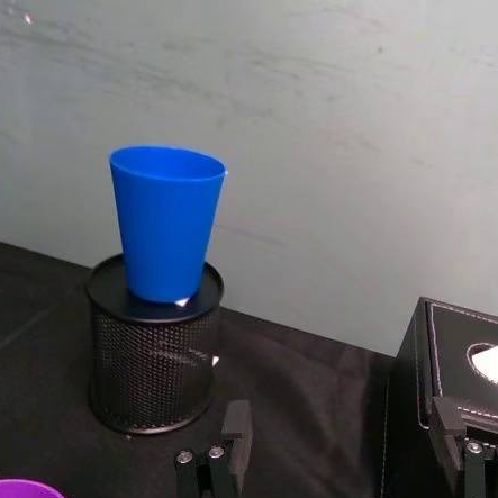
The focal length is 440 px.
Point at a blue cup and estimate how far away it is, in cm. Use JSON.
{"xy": [168, 186], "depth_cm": 22.4}
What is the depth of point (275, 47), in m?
0.57
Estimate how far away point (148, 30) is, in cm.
59.6
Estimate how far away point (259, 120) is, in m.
0.62
